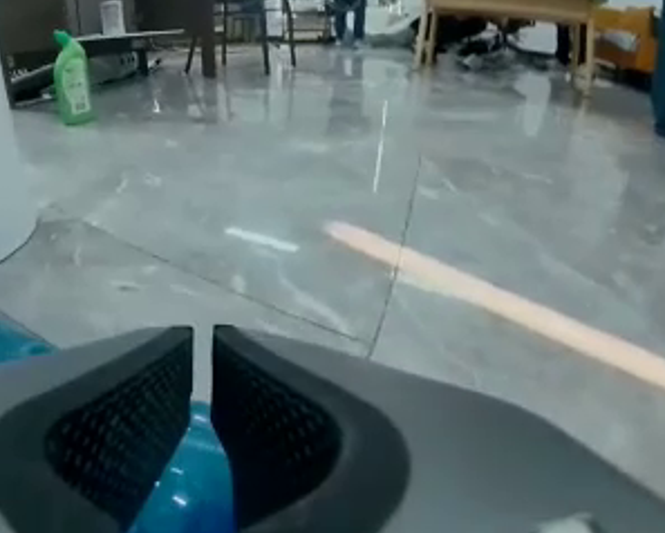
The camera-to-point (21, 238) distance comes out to 25.5 centimeters.
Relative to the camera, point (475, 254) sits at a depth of 35.9 centimeters.
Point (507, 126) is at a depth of 78.4 centimeters.
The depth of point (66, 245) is 27.6 centimeters.
